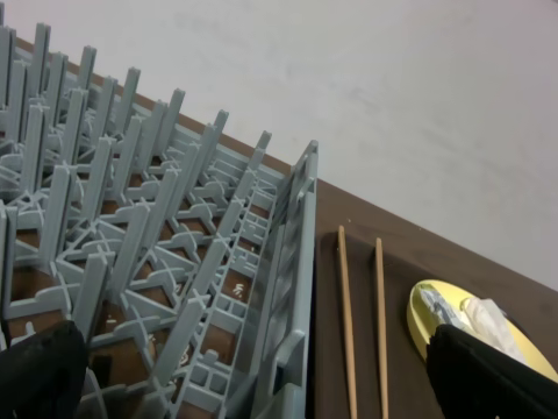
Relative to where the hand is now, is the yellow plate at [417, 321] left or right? For the yellow plate, it's right.
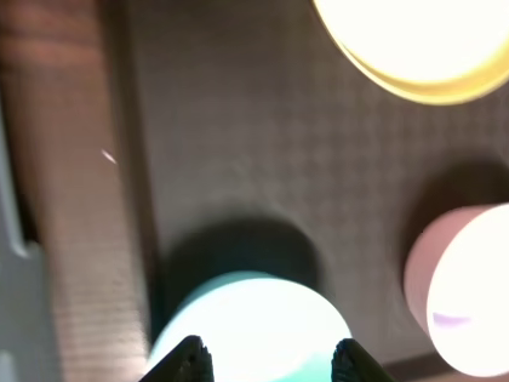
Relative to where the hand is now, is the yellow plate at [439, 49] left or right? For the yellow plate, it's right.
